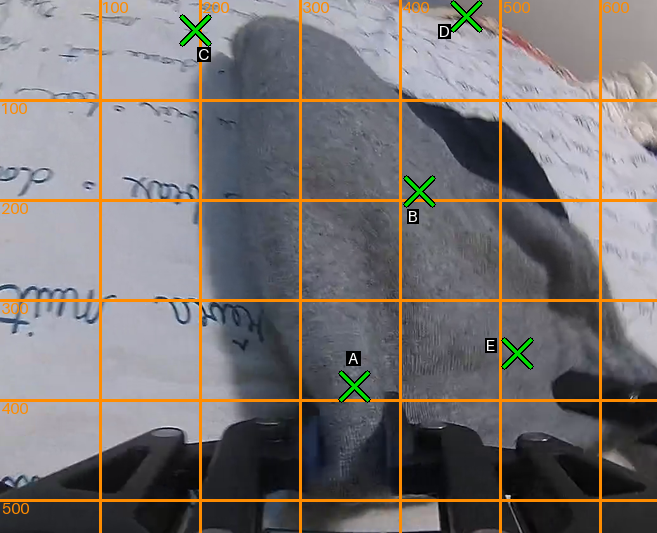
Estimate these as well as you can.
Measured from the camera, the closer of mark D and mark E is mark E.
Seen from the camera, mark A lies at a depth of 128 millimetres.
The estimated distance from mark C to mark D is 1271 millimetres.
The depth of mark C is 328 millimetres.
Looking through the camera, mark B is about 192 millimetres away.
